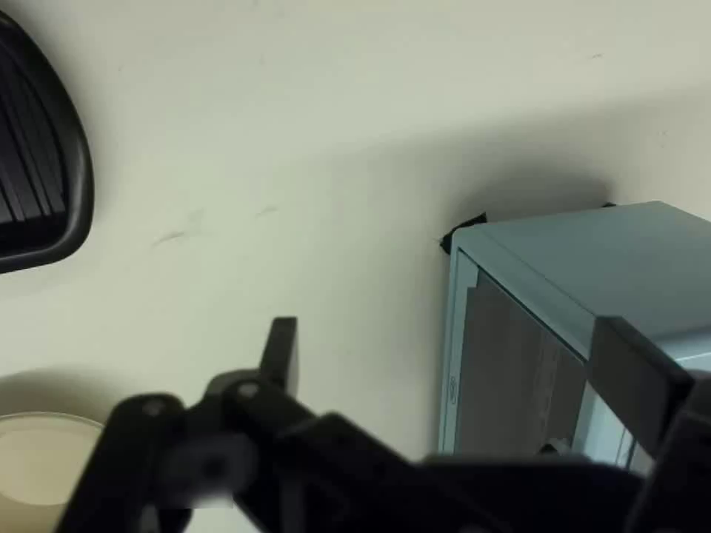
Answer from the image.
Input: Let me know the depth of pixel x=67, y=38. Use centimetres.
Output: 31
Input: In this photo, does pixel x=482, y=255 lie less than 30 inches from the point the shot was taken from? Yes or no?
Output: yes
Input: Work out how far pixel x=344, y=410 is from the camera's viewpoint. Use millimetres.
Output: 495
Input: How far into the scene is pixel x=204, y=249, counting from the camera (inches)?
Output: 15
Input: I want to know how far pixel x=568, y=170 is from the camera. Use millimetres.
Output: 453
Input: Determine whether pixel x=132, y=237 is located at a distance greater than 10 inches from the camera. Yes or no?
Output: yes
